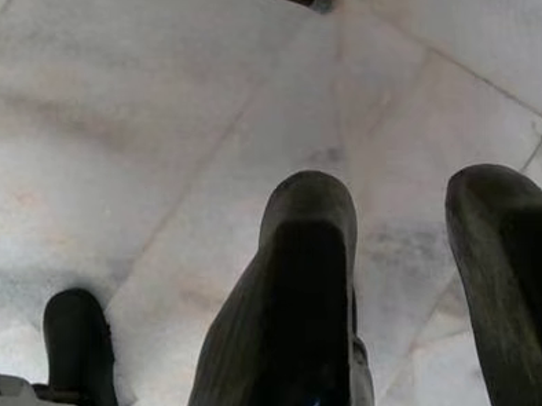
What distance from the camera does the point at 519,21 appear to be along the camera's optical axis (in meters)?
0.625

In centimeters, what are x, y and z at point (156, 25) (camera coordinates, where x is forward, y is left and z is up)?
(66.8, 13.7, 21.3)

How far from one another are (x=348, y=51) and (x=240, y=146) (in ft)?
0.558

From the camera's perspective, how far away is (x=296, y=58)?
0.650 metres

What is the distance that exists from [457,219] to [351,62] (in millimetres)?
580

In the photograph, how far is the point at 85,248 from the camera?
2.211ft

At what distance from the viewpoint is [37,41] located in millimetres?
686

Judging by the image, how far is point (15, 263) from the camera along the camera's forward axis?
68.5cm

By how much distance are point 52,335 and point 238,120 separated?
0.312 metres

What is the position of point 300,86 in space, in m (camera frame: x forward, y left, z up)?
(0.649, -0.035, 0.137)

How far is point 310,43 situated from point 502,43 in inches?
8.99

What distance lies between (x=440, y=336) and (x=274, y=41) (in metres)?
0.392

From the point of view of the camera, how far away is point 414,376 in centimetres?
63.6

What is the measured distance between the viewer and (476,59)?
0.629m

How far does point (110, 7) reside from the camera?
67.5 cm

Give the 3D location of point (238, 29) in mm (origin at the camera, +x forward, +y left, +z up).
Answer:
(657, 38, 206)

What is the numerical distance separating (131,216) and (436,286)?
0.362 metres

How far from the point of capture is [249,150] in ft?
2.145
